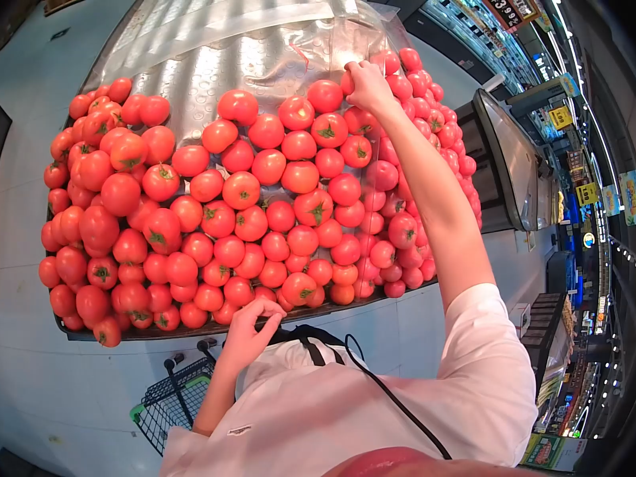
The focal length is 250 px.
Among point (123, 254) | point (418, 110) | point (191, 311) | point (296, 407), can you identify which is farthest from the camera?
point (418, 110)

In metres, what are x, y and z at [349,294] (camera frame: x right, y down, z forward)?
(0.085, 0.151, 0.645)

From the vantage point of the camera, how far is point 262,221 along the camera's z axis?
48.9 cm

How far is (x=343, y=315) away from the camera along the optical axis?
159.5 cm

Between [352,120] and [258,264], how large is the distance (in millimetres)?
369

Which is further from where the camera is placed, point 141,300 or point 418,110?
point 418,110

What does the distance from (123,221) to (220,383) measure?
1.167 feet

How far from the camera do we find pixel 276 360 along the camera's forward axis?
496 millimetres

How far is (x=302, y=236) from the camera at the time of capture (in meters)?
0.53

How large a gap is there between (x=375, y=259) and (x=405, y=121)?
14.44 inches

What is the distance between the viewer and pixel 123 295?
354 millimetres

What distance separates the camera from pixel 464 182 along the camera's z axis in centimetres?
71.8

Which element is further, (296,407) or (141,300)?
(141,300)

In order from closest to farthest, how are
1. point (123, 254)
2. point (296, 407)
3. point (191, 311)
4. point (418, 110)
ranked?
point (296, 407), point (123, 254), point (191, 311), point (418, 110)

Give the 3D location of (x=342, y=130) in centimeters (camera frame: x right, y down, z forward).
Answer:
(5.3, -22.3, 47.3)

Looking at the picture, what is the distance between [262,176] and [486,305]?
0.43 m

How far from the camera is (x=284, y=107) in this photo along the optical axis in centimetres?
43.2

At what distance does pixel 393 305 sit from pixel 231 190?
1.65m

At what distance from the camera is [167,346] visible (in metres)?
1.12

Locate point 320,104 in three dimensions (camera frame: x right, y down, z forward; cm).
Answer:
(0.8, -27.3, 44.5)

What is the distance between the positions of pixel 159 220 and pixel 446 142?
2.541ft

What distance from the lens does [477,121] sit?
177.3cm
